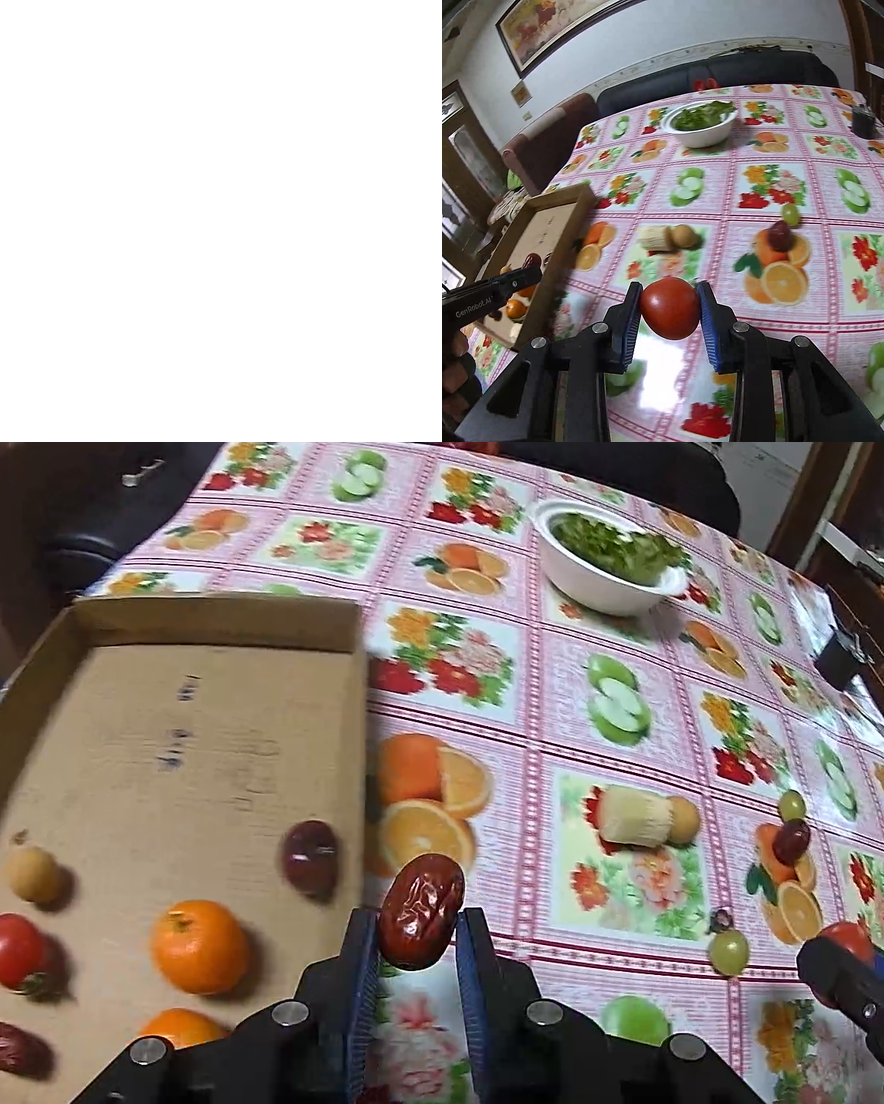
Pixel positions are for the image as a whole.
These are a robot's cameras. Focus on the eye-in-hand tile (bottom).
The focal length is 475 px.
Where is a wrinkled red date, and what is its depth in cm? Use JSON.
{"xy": [421, 921], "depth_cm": 11.2}
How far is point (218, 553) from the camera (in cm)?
34.2
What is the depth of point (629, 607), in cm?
33.6
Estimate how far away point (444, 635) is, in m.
0.312
